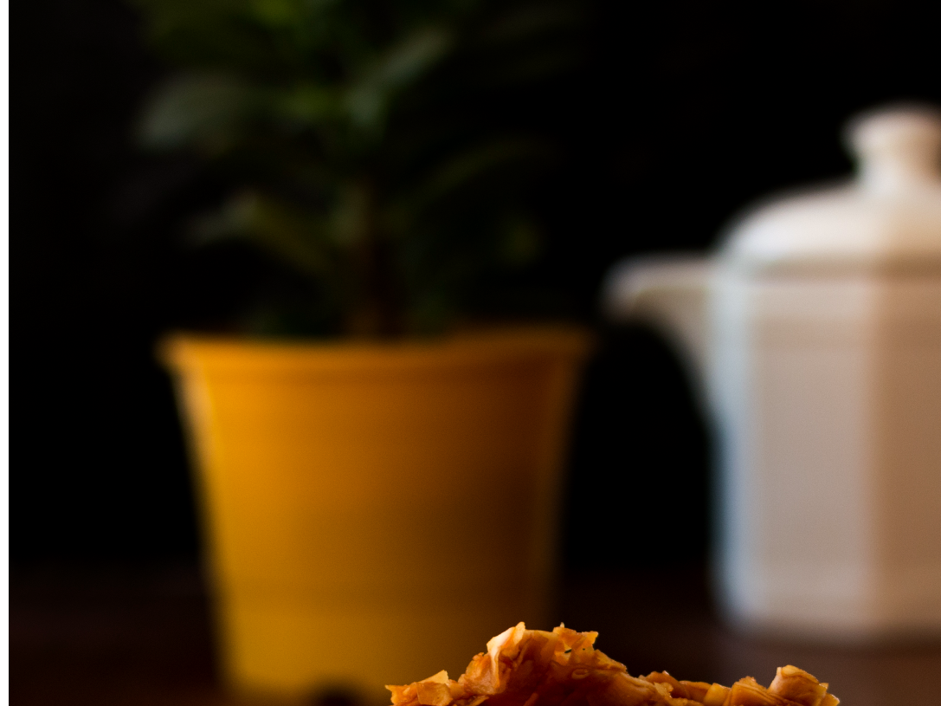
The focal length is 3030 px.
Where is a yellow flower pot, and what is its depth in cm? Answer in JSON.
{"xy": [372, 501], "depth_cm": 86.8}
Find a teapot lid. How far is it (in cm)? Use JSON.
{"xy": [911, 210], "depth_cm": 94.3}
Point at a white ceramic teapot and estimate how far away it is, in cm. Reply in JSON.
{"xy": [928, 398], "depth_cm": 95.2}
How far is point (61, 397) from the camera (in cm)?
109.6
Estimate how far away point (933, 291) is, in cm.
94.4
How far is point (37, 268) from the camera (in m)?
1.088
